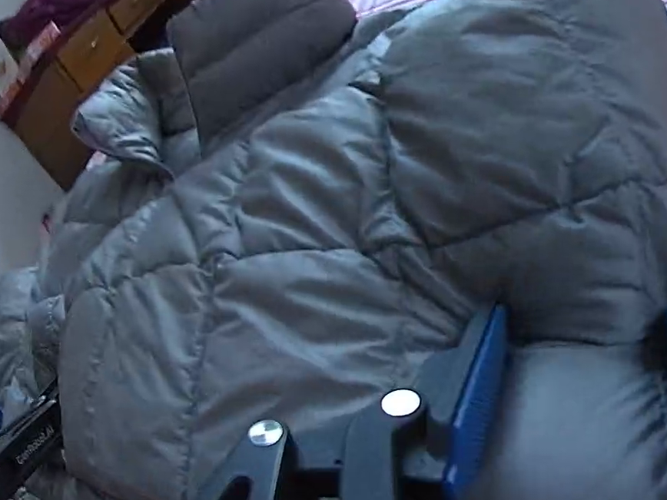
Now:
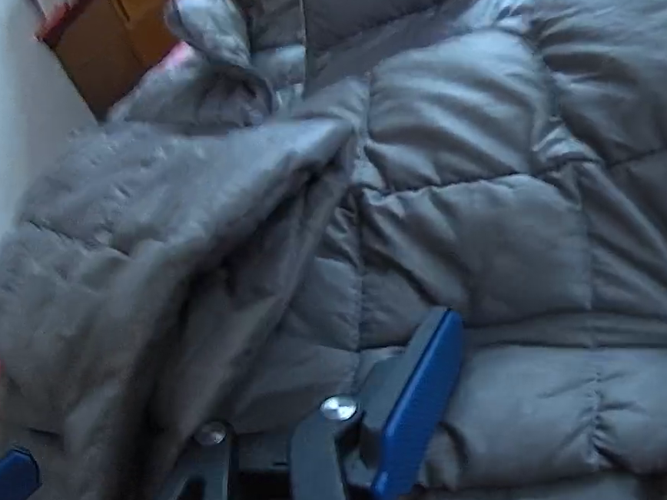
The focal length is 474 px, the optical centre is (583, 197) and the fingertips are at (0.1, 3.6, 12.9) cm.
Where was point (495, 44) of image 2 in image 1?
[342, 109]
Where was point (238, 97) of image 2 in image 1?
[150, 189]
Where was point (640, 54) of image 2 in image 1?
[454, 128]
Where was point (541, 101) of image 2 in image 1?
[373, 174]
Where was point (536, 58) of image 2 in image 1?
[379, 120]
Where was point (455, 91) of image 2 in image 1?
[298, 163]
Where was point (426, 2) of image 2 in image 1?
[300, 72]
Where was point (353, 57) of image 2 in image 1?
[236, 141]
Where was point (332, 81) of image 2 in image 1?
[203, 168]
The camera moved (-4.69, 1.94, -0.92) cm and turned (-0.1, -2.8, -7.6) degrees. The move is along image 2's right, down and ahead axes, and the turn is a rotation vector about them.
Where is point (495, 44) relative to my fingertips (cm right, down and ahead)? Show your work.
In image 1: (342, 109)
Lens distortion: too large to triangulate
Estimated depth ≈ 15.8 cm
Right of the camera ≈ -3.1 cm
Down from the camera ≈ -5.4 cm
From the fingertips = (right, down, depth) - fingertips = (-3.1, -5.4, 15.8) - (0.1, 3.6, 12.9) = (-3.2, -9.0, 2.9) cm
Is that point where the fingertips would close? no
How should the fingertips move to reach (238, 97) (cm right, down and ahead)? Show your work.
In image 1: (150, 189)
Lens distortion: too large to triangulate
Estimated depth ≈ 20.3 cm
Right of the camera ≈ -18.8 cm
Down from the camera ≈ -5.4 cm
From the fingertips = (right, down, depth) - fingertips = (-18.8, -5.4, 20.3) - (0.1, 3.6, 12.9) = (-18.9, -9.0, 7.4) cm
Is that point where the fingertips would close? no
